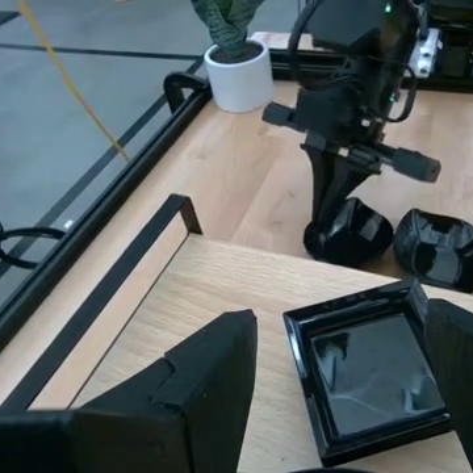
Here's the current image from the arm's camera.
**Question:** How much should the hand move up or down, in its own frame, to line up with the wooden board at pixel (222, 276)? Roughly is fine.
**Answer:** 5 cm down.

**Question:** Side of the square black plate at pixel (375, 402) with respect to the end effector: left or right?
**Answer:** Right.

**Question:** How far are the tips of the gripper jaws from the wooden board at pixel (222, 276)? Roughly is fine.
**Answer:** 14 cm.

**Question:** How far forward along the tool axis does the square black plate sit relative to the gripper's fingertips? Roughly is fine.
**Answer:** 4 cm.

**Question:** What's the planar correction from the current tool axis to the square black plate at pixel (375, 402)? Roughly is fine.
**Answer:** 2 cm to the right, then 6 cm down.

